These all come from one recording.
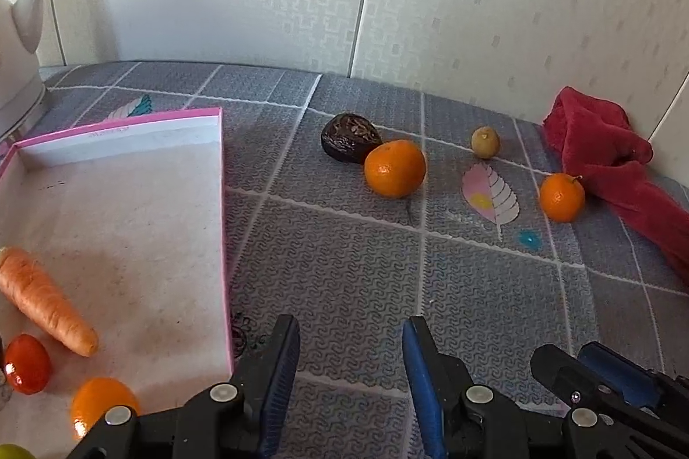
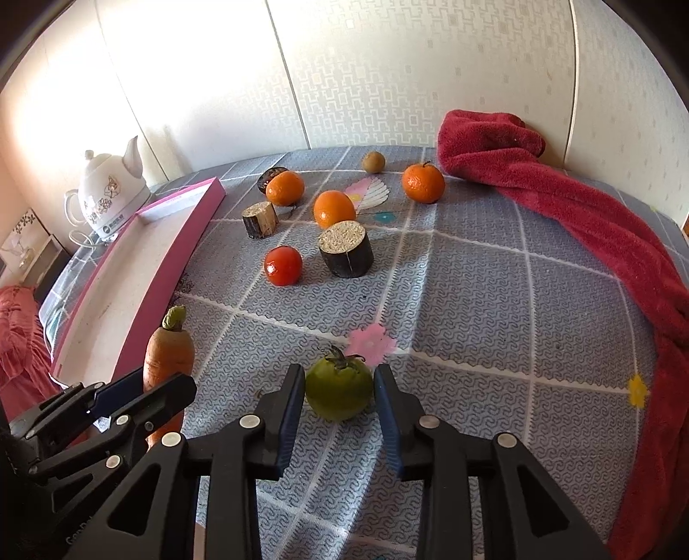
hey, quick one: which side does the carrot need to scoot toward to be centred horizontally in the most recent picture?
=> right
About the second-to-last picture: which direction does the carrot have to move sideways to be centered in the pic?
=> right
